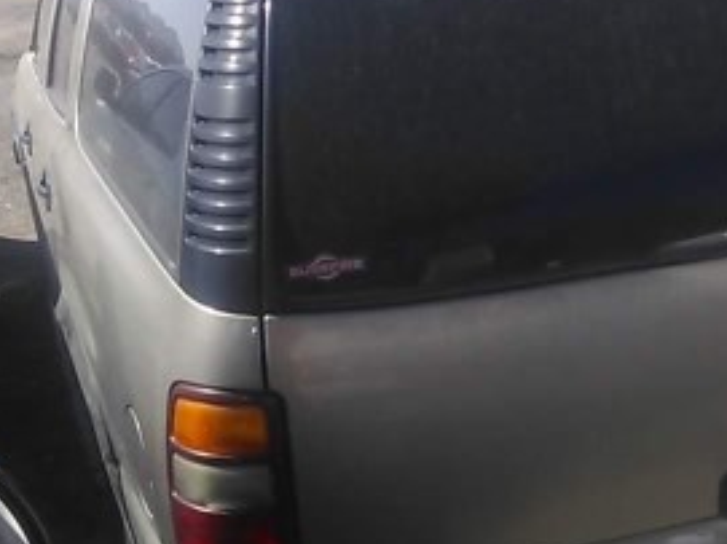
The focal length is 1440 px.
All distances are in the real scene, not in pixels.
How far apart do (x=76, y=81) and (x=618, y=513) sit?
2.29m

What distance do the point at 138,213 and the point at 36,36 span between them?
3.04 m

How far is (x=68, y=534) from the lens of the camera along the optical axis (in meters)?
4.55

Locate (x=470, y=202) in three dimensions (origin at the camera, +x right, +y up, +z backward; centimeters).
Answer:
(18, 12, -242)

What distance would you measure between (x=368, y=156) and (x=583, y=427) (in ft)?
1.94

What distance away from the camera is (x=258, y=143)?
2.39 metres

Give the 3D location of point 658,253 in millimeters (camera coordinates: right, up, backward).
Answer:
(507, 32, -2446)

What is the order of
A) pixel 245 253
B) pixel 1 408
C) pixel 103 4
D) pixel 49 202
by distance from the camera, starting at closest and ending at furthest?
pixel 245 253 < pixel 103 4 < pixel 49 202 < pixel 1 408

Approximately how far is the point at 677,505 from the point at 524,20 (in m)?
0.91

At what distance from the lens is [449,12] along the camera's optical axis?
251cm

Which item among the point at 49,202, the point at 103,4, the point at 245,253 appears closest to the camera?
the point at 245,253

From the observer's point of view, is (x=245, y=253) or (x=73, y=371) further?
(x=73, y=371)

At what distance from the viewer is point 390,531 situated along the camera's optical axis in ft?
8.02

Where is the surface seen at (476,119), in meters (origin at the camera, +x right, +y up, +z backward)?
(0.19, 0.26, -2.45)

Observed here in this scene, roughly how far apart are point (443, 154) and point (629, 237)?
349 millimetres

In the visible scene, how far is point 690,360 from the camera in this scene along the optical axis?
2482 mm

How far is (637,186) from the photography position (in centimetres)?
247

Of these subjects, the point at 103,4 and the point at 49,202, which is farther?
the point at 49,202

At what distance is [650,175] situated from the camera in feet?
8.14

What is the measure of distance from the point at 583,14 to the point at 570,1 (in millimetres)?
34

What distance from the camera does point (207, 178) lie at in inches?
96.7

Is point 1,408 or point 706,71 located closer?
point 706,71

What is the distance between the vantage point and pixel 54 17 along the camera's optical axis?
515 cm
